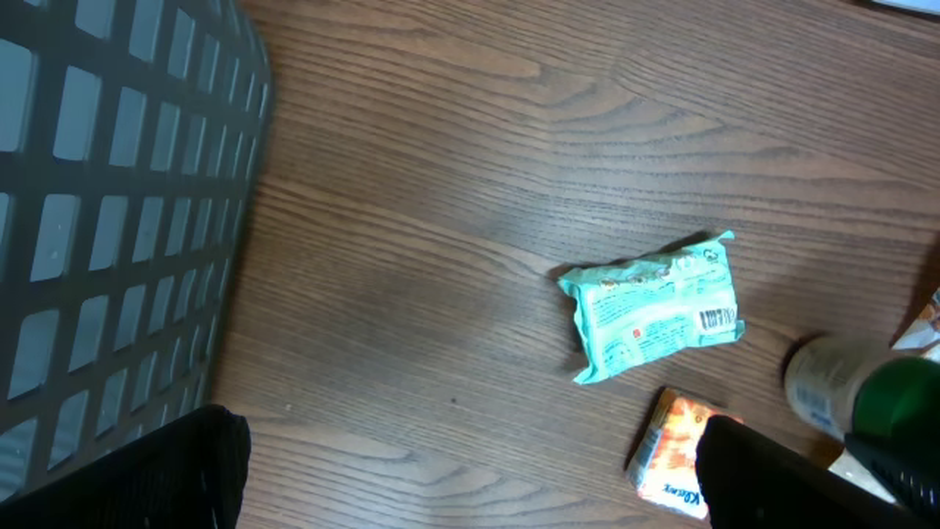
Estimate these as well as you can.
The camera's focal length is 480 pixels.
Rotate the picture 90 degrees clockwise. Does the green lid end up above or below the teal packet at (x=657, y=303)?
below
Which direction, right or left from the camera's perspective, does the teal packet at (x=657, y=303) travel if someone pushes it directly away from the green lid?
left
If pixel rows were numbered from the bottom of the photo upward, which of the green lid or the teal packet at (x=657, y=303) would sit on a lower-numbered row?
the green lid
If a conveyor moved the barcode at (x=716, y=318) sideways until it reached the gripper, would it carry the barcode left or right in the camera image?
left
